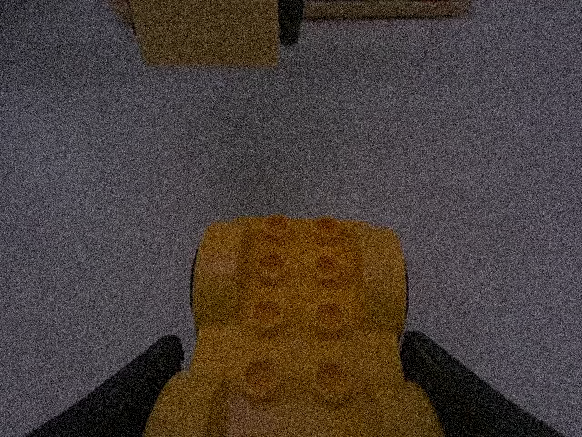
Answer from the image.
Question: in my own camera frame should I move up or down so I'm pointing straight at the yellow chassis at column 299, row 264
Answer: up

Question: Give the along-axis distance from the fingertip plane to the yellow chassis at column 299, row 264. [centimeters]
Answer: 1.7

